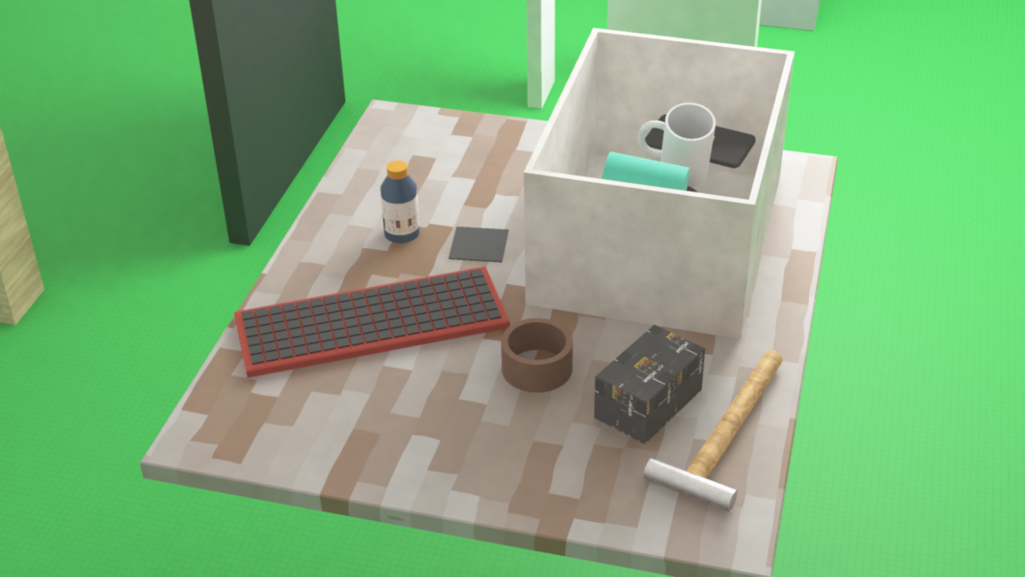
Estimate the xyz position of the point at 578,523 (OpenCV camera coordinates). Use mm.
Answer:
(77, 275, 1740)

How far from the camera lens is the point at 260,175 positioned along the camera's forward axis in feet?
10.71

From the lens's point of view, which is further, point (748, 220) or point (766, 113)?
point (766, 113)

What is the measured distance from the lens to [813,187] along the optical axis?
89.58 inches

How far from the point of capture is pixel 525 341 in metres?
1.97

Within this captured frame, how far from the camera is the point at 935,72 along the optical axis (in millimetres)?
3818

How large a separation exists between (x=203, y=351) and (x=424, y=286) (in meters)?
1.06

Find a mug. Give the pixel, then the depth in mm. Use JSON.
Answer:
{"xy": [684, 139], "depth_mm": 2066}

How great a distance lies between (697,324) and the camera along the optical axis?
2.00 m

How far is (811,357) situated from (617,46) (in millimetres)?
981

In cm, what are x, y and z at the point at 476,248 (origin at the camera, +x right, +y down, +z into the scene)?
(-5.3, -5.8, 216.3)

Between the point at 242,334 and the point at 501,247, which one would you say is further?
the point at 501,247

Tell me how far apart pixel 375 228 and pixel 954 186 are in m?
1.72

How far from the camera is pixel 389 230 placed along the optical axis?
217.2 cm

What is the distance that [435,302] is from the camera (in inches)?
80.48

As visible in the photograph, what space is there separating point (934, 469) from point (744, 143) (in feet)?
2.86

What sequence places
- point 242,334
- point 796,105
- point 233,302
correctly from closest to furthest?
point 242,334
point 233,302
point 796,105

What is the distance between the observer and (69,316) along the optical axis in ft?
10.13
